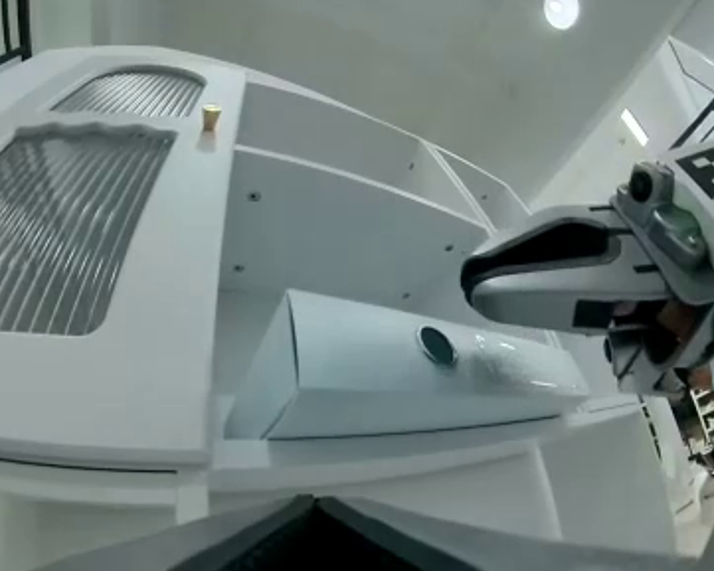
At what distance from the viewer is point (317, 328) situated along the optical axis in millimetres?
137

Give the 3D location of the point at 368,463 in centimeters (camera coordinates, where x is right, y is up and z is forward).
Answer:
(0.9, -10.4, 15.6)

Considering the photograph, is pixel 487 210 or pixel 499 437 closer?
pixel 499 437

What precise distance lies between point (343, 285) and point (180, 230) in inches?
13.91

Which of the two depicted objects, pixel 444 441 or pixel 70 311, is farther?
pixel 444 441

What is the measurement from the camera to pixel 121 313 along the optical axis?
12.8 centimetres

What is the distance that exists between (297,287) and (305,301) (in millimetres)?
365

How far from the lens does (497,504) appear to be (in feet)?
1.428

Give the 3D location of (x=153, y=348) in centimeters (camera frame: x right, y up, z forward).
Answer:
(-10.0, -2.8, 12.5)

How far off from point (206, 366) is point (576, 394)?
31.1cm

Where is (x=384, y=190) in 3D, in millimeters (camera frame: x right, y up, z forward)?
(37, 124, 397)

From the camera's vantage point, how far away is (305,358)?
0.125 m

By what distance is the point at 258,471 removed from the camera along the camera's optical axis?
12.6 centimetres

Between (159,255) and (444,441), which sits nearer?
(159,255)

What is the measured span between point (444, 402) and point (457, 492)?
15.60 inches

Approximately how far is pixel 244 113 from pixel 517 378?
2.052 ft

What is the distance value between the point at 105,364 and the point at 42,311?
0.188 feet

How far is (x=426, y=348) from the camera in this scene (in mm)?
160

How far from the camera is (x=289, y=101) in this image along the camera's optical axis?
555mm

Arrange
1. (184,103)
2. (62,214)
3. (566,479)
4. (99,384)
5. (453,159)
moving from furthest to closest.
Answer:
(453,159) > (566,479) > (184,103) > (62,214) > (99,384)

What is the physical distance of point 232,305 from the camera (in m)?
0.453

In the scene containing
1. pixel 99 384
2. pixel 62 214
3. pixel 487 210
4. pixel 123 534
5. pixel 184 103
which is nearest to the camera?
pixel 99 384

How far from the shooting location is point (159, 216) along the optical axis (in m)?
0.183
